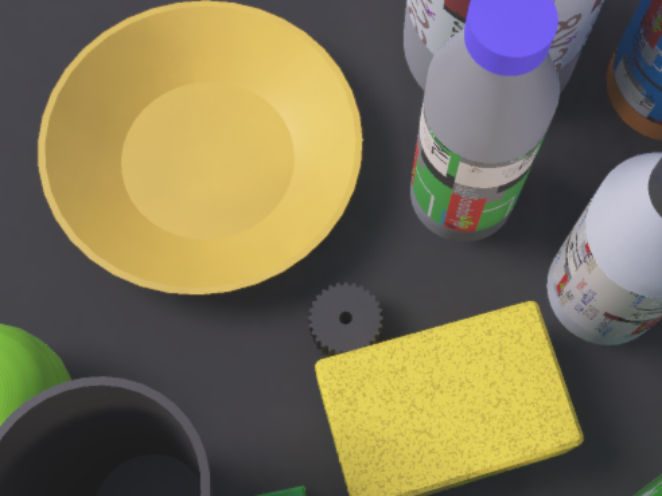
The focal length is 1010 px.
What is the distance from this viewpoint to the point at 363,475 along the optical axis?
0.405m

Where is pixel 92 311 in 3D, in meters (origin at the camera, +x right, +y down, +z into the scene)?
(-0.107, 0.029, 0.467)

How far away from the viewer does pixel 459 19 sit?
0.419 meters

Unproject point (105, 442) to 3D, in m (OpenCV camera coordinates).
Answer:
(-0.089, 0.078, 0.411)

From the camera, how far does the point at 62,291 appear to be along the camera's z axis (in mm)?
470

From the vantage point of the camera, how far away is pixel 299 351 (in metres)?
0.459

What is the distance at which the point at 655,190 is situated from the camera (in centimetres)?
33.8

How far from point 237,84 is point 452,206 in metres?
0.131

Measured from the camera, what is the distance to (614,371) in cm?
45.3

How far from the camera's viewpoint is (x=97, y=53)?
0.482 m

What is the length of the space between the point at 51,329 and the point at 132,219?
0.061 meters

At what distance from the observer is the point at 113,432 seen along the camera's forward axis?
403 millimetres
